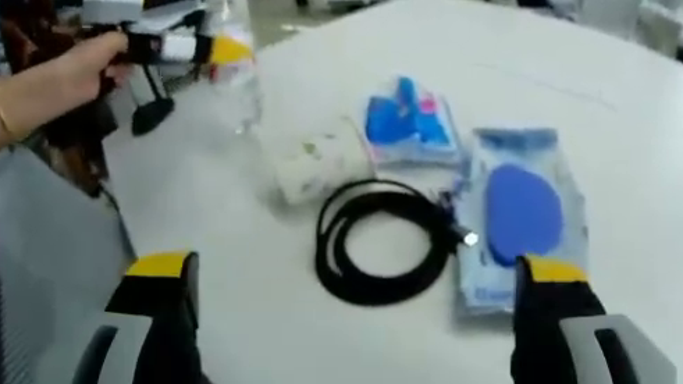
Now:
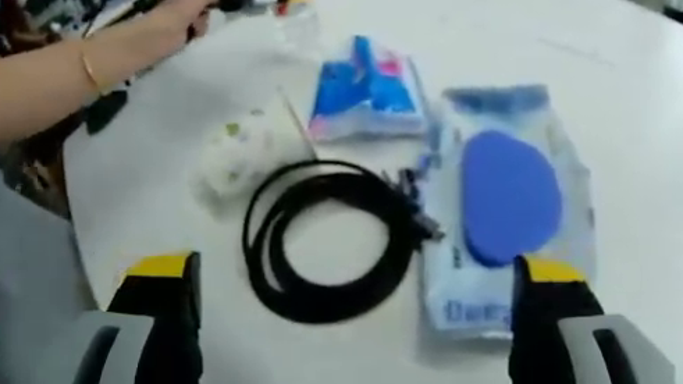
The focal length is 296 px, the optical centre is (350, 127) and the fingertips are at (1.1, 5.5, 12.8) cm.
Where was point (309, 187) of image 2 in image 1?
[365, 200]
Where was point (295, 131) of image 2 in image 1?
[363, 155]
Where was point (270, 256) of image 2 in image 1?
[334, 254]
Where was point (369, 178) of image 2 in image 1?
[416, 196]
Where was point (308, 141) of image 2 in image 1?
[371, 164]
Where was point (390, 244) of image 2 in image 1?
[432, 248]
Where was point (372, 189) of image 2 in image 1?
[418, 205]
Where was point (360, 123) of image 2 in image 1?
[406, 152]
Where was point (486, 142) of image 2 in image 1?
[505, 173]
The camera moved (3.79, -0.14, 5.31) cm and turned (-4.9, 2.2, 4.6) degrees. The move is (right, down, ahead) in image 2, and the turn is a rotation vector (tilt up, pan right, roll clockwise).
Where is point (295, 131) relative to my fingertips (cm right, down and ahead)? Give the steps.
Same point in image 1: (363, 155)
Lens distortion: small
With the camera's turn undone = (363, 155) rotated by (4.9, -2.2, -4.6) degrees = (353, 129)
Shift in x = 353 − 295 = 58 px
Pixels from centre = 353 − 350 = 3 px
Depth = (focal length × move right − pixels from centre × move ahead) / shift = (296 × 3.79 − 3 × 5.31) / 58 = (1121.84 − 15.93) / 58 = 1105.91 / 58 = 19.1 cm
Right of the camera = (x − centre x) × depth / focal length = (295 − 350) × 19.1 / 296 = -3.5 cm
Down from the camera = (y − centre y) × depth / focal length = (131 − 127) × 19.1 / 296 = 0.3 cm
From the fingertips = (right, down, depth) − fingertips = (-3.5, 0.3, 19.1) − (1.1, 5.5, 12.8) = (-4.6, -5.2, 6.3) cm
Would closing now pinch that exact spot? no
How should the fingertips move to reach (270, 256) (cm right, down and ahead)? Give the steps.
Same point in image 1: (334, 254)
Lens distortion: too large to triangulate
Depth ≈ 17.2 cm
Right of the camera ≈ -5.2 cm
Down from the camera ≈ 8.3 cm
From the fingertips = (right, down, depth) − fingertips = (-5.2, 8.3, 17.2) − (1.1, 5.5, 12.8) = (-6.3, 2.8, 4.4) cm
Would closing now pinch that exact spot? no
